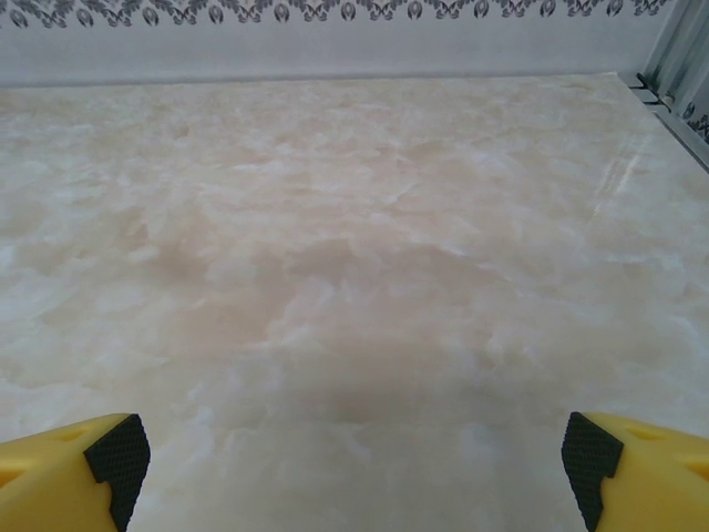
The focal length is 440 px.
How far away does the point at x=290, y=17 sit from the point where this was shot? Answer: About 39.2 cm
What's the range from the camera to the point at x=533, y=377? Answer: About 19.3 cm
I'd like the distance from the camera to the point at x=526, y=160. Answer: About 30.3 cm
